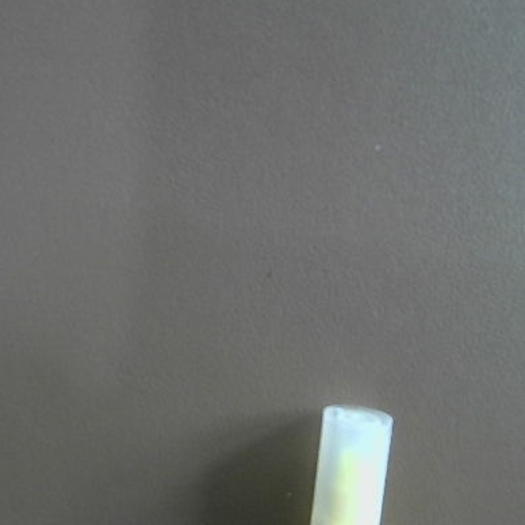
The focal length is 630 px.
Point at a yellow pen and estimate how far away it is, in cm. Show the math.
Pixel: (355, 432)
Edges: (313, 506), (380, 515)
Size in the image = √((380 − 313)² + (515 − 506)²) = 68 px
True size ≈ 1.5 cm
Distance from the camera = focal length × true size ÷ size in the image = 630 × 1.5 ÷ 68 = 13.9 cm
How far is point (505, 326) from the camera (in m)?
0.148
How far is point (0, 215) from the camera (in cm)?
14.4
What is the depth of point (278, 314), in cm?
14.7
